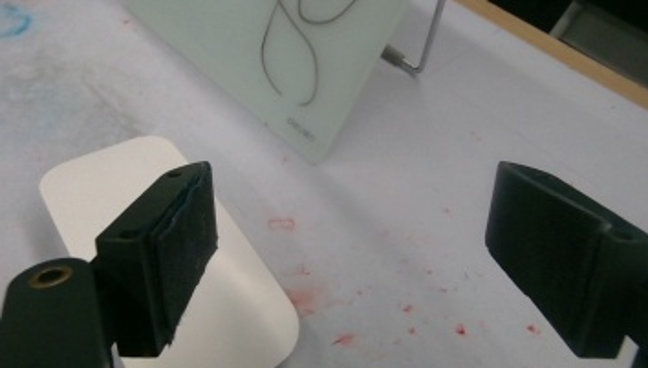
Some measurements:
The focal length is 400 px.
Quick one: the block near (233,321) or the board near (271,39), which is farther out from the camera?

the board

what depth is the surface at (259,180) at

It's about 23.1cm away.

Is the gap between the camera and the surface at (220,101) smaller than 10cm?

no

